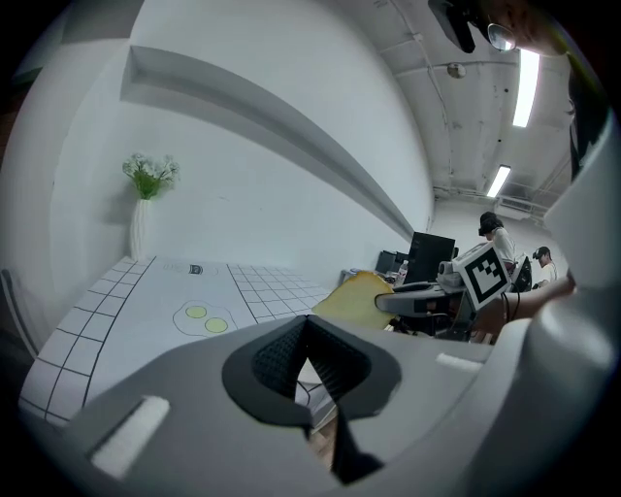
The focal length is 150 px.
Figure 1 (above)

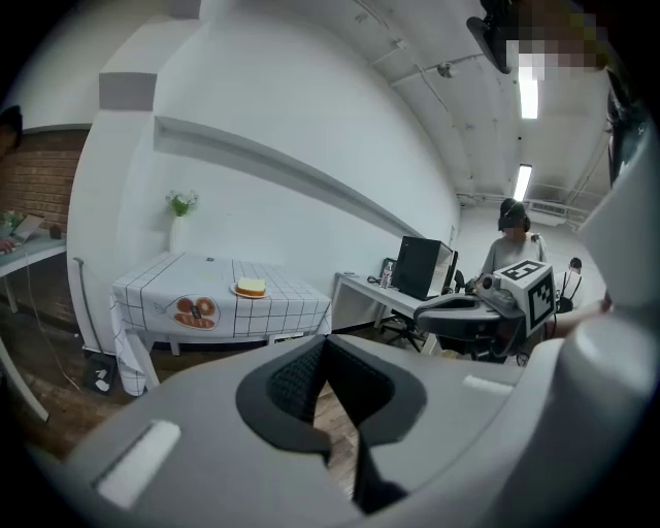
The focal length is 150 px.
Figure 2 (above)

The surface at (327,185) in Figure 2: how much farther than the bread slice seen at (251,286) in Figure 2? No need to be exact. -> 555 mm
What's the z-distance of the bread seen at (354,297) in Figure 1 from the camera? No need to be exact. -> 240 mm
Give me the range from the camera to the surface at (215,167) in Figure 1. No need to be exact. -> 450 mm
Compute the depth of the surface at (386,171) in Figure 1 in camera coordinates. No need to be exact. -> 1035 mm
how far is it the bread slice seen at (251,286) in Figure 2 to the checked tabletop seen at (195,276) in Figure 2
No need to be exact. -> 241 mm
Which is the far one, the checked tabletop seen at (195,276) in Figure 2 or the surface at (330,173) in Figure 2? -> The surface at (330,173) in Figure 2
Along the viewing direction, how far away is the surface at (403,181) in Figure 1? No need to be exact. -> 1342 mm
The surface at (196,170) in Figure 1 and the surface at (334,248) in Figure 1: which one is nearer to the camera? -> The surface at (196,170) in Figure 1
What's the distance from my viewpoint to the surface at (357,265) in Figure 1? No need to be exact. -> 1280 mm
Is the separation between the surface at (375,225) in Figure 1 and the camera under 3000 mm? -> Yes
